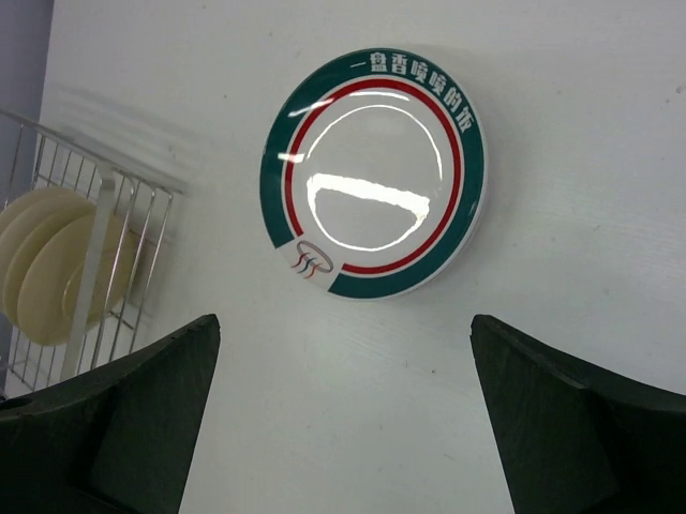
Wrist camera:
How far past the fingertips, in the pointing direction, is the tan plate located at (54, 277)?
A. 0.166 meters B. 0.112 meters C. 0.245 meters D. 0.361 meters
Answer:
A
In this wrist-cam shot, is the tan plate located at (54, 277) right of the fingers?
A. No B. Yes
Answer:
A
